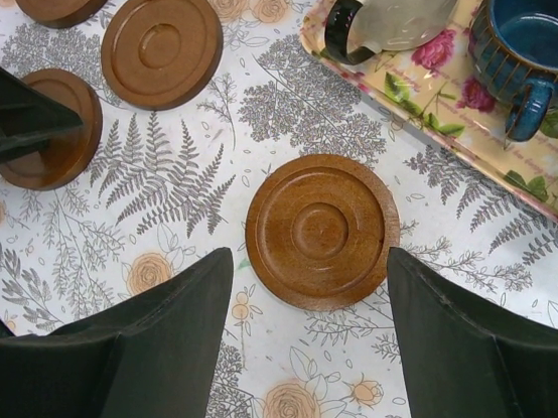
(1) The camera is staying still. Which way should the dark blue cup at pixel column 552, row 35 move so it's centred from side to side in the photo?
Solution: left
(2) Which way — left or right — should the gripper slide to line up with the floral tray at pixel column 427, row 86?
Solution: right
(3) To end up at the floral tray at pixel column 427, row 86, should the coaster at pixel column 322, row 225 be nudged left or right?
Solution: right
(4) For moving the coaster at pixel column 322, row 225 to the floral tray at pixel column 427, row 86, state the direction in the image: up or down.
Solution: up
(5) Ignoring horizontal offset, is the coaster at pixel column 322, row 225 down or up from the dark blue cup at pixel column 552, row 35 in the frame?
Solution: down
